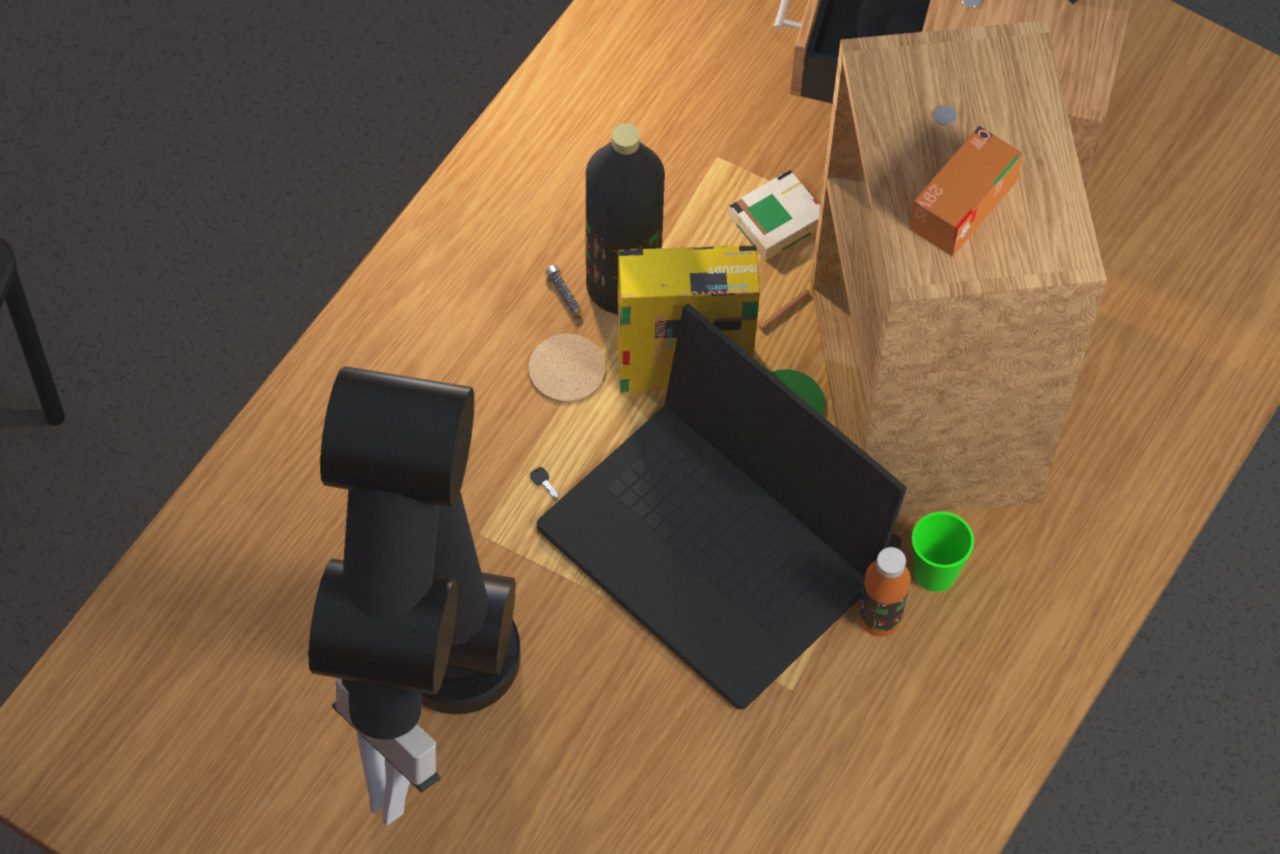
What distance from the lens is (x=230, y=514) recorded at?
3.346 metres

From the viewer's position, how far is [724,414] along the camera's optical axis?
3.317 metres

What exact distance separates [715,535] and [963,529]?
0.277 metres

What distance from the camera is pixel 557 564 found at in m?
3.322

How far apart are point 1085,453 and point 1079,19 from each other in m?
0.493

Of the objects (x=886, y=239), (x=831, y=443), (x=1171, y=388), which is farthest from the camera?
(x=1171, y=388)

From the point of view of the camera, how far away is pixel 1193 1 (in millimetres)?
4783

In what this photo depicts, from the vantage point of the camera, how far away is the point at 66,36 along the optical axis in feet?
15.488

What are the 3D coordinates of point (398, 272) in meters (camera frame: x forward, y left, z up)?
(3.498, 0.284, 0.181)

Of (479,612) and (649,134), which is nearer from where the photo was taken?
(479,612)

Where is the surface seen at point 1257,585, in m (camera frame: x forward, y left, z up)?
(4.297, -0.891, -0.229)

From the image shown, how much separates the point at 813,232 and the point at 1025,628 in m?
0.557

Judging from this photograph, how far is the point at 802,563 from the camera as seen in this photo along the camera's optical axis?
3312mm

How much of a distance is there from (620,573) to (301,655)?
363mm

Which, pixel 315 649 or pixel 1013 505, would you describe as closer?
pixel 315 649

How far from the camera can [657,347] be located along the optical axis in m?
3.337

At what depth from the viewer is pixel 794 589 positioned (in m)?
3.298
